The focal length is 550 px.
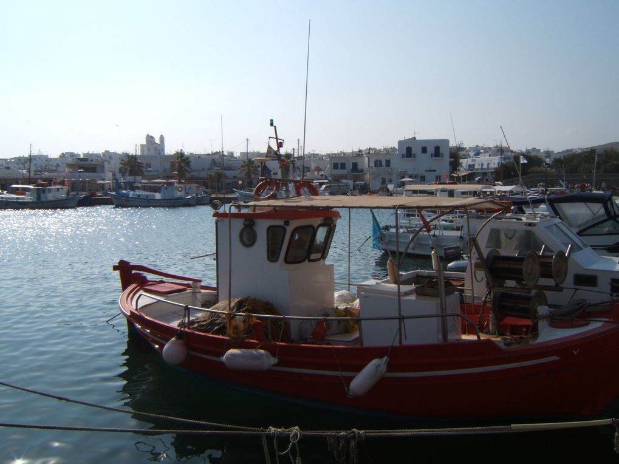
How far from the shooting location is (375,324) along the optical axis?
7539mm

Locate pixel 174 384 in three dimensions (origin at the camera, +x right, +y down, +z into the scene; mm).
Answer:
(-2402, 2721, 9783)

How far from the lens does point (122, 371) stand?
1053cm

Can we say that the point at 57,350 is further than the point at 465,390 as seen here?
Yes

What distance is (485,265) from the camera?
803cm

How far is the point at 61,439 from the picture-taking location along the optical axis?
7.93 metres

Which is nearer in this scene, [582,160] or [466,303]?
[466,303]

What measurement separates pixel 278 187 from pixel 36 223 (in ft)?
152

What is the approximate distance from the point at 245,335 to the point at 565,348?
13.9 feet

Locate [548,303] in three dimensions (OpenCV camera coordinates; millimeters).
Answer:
(4124, 1240, 9459)

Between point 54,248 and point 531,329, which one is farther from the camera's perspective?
point 54,248

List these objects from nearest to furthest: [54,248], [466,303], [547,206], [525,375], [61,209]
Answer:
1. [525,375]
2. [466,303]
3. [547,206]
4. [54,248]
5. [61,209]

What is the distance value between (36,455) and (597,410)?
7.42 m

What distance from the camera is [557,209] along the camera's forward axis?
18558mm

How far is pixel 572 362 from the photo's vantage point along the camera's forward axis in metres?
6.53

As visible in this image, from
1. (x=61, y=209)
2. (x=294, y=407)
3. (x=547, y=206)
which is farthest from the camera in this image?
(x=61, y=209)

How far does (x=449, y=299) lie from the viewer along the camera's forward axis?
7.42m

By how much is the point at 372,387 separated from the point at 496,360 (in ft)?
5.27

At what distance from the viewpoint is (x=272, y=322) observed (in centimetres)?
831

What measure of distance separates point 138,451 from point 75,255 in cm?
2128

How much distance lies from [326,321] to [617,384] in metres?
3.93

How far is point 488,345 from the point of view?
6.53 metres

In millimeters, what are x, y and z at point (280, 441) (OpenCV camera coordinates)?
(-394, 2899, 7586)
